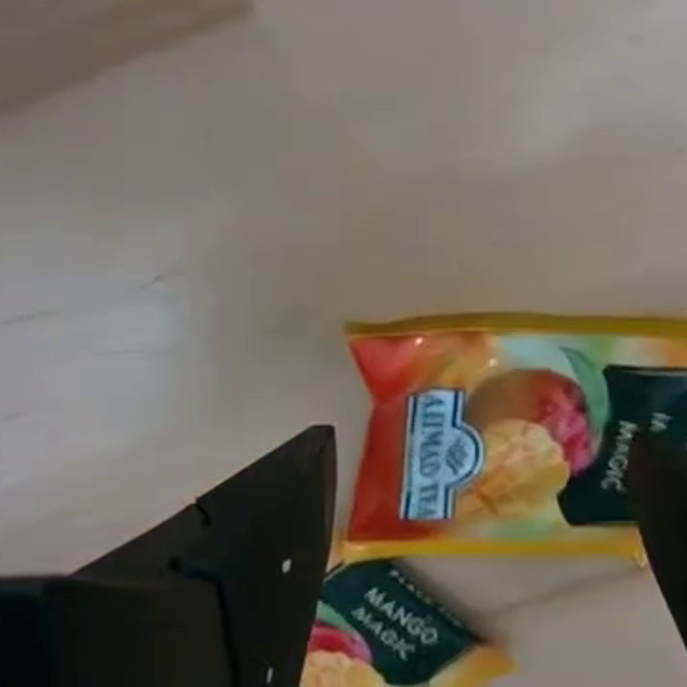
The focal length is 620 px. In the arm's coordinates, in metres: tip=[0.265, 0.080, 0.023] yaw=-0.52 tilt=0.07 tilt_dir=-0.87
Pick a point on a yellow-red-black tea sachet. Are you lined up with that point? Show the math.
Yellow-red-black tea sachet: pixel (535, 439)
Spot straight below the gripper: (474, 394)
Gap right in the image ≈ 0.013 m
Gap up in the image ≈ -0.011 m
Image right, in the arm's axes = (cos(yaw), sin(yaw)) = (cos(-0.52), sin(-0.52)) = (0.868, -0.497)
Image up, in the arm's axes = (-sin(yaw), cos(yaw)) = (0.497, 0.868)
Move = gap right × image right + gap up × image up = 0.013 × (0.868, -0.497) + (-0.011) × (0.497, 0.868) = (0.006, -0.016) m
New position = tip + move = (0.265, 0.080) + (0.006, -0.016) = (0.271, 0.064) m
Distance to move = √(0.006² + (-0.016)²) = 0.017 m
Lined up (within 0.02 m)? 0.017 < 0.02, so yes
